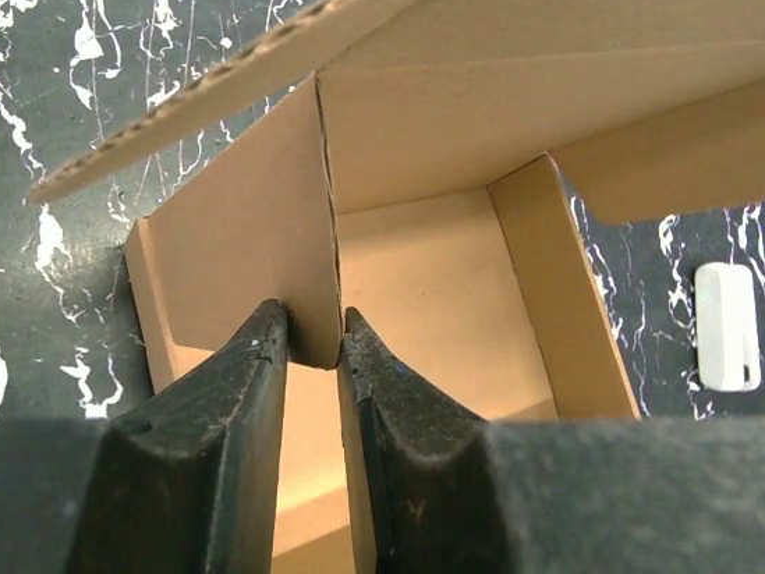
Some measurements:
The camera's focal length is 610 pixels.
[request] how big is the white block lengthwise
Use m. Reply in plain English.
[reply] It's about 0.105 m long.
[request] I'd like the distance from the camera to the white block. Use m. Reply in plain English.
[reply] About 0.489 m.
